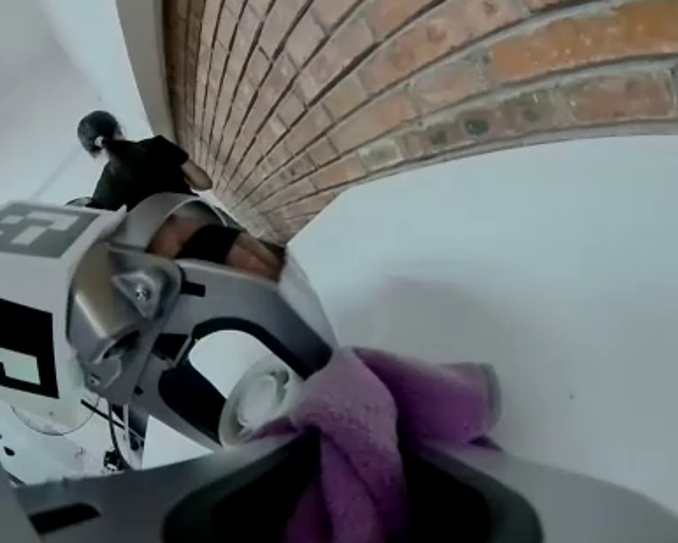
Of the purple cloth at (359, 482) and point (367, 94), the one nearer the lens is the purple cloth at (359, 482).
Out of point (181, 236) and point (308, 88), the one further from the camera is point (308, 88).
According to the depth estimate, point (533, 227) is 16.7cm from the camera.
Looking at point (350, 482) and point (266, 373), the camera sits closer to point (350, 482).
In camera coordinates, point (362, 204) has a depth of 44.9cm.
